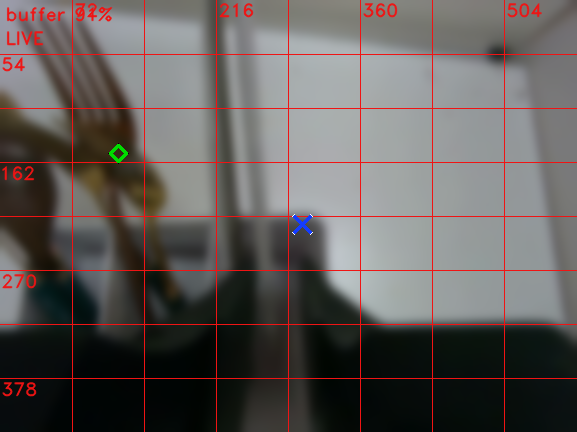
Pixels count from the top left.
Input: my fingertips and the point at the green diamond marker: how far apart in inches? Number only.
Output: 3
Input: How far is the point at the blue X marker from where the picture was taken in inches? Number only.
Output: 6
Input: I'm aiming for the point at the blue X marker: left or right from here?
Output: right
